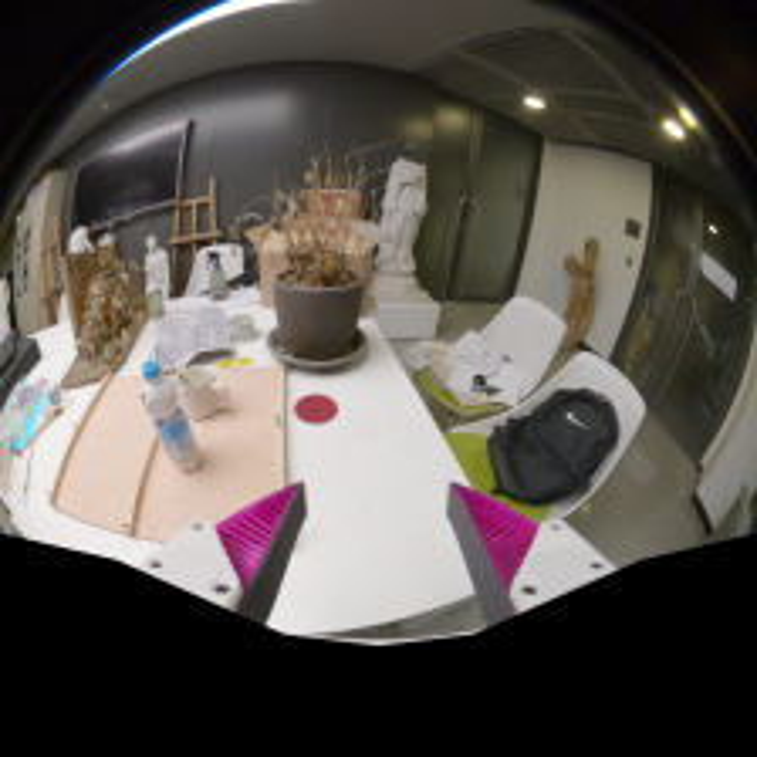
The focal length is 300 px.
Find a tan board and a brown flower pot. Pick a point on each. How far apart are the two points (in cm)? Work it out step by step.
Tan board: at (241, 437), depth: about 50.9 cm
Brown flower pot: at (312, 326), depth: about 66.5 cm
Gap in the image plane: about 25.6 cm
Depth gap = 66.5 - 50.9 = 15.6 cm
Distance = sqrt(gap in the image plane^2 + depth gap^2) = sqrt(25.6^2 + 15.6^2) = 30.0 cm
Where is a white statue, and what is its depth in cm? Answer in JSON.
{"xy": [157, 261], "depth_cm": 181.6}
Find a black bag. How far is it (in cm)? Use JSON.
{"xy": [545, 454], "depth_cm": 80.3}
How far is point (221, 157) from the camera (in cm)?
172.4
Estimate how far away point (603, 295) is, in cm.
258.7
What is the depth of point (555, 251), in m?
3.136
